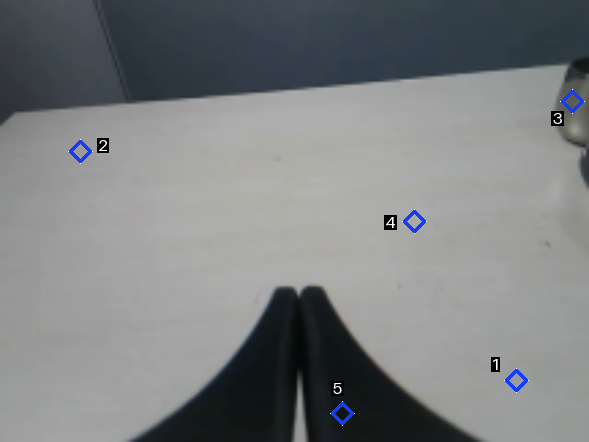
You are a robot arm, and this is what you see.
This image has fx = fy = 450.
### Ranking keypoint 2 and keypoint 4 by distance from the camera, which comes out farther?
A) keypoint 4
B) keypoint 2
B)

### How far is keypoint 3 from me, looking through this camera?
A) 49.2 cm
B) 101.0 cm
A)

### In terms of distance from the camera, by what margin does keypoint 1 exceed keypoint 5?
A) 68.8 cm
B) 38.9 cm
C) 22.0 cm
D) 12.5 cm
C)

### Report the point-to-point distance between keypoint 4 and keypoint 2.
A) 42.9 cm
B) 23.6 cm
A)

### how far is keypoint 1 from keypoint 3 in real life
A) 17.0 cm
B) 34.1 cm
B)

